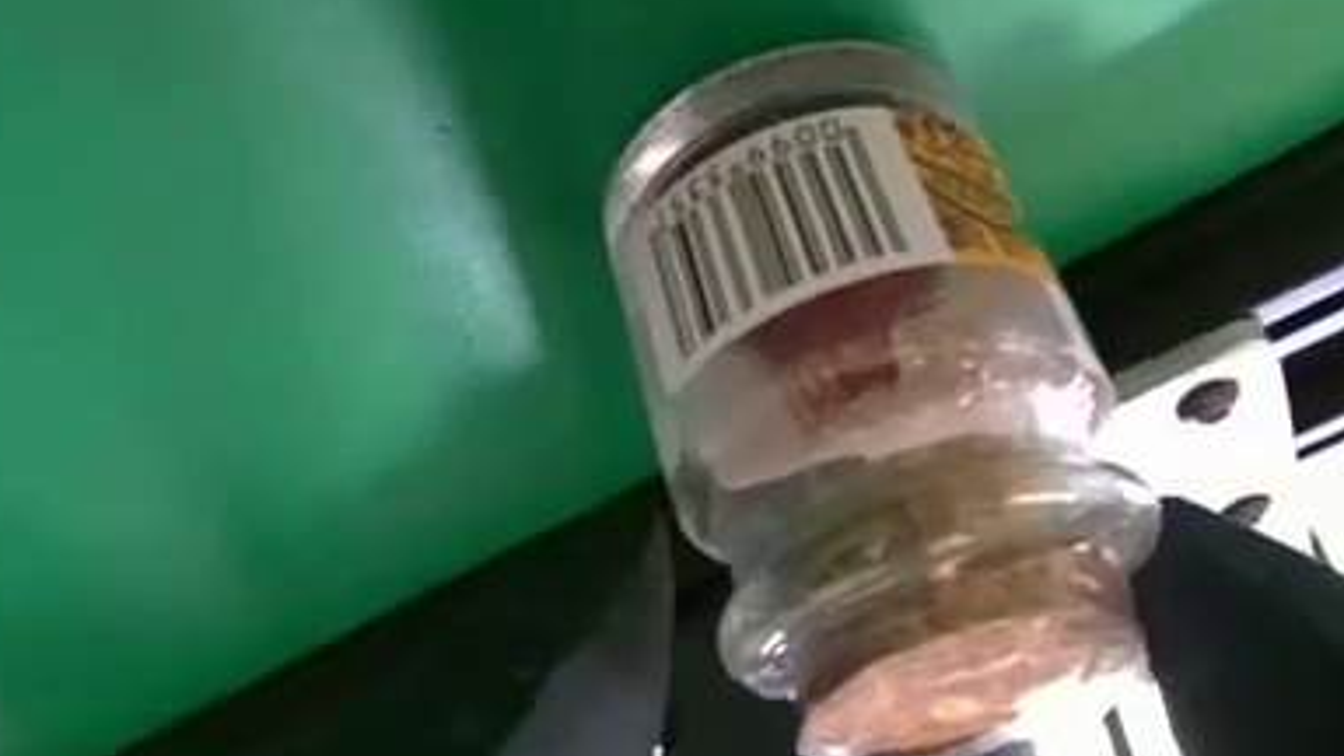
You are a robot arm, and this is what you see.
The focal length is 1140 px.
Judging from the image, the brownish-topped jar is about 2.7 in long.
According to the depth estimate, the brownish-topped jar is 3.7 in from the camera.
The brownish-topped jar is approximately 1.6 in in width.
